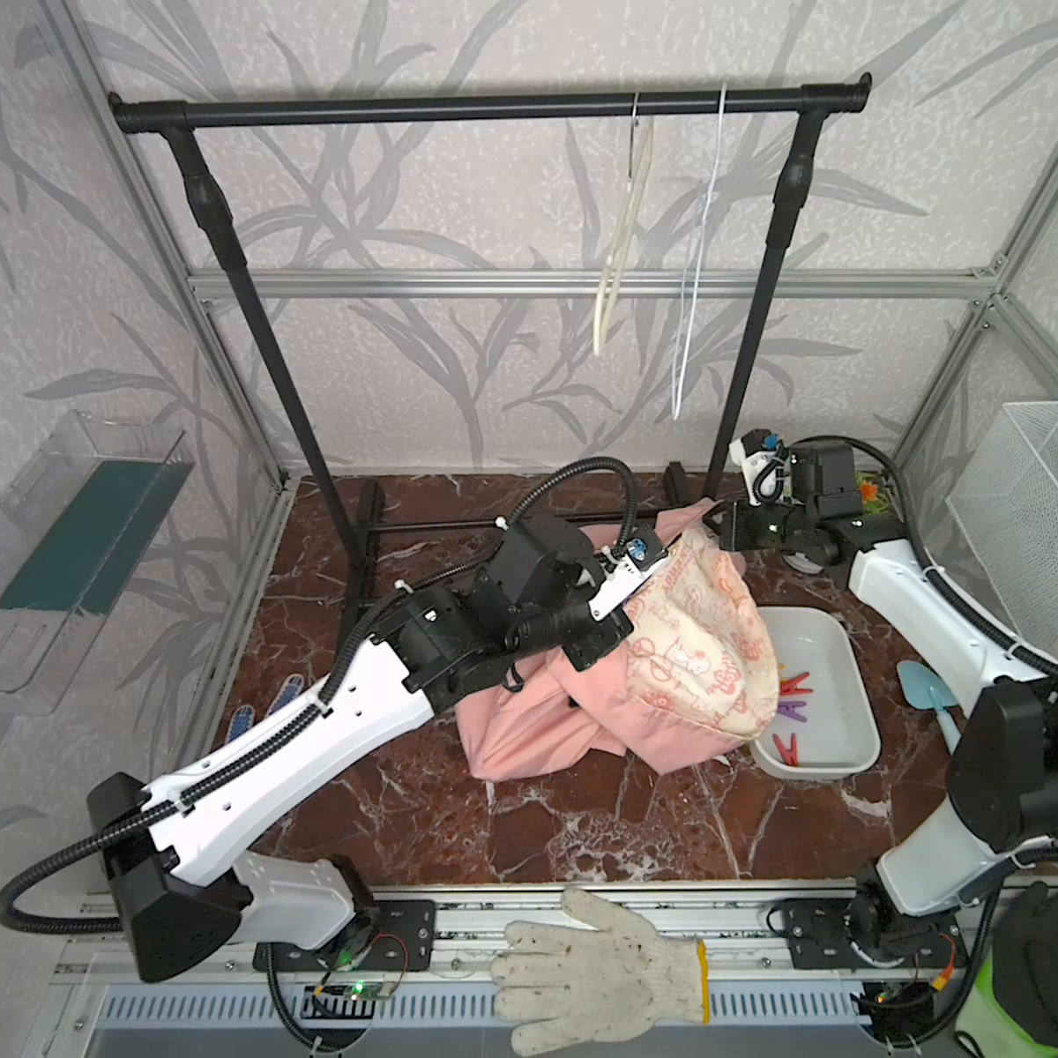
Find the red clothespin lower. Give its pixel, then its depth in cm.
(787, 754), 87.9 cm
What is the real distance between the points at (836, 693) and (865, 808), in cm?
15.8
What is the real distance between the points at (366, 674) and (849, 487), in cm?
51.6
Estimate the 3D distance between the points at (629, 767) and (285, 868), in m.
0.46
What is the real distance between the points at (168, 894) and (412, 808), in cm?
50.0
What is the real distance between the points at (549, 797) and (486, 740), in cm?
21.1
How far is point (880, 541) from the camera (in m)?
0.62
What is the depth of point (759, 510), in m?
0.78
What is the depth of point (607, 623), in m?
0.59
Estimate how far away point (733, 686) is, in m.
0.77
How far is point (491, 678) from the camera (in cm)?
49.0
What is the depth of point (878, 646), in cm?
100.1
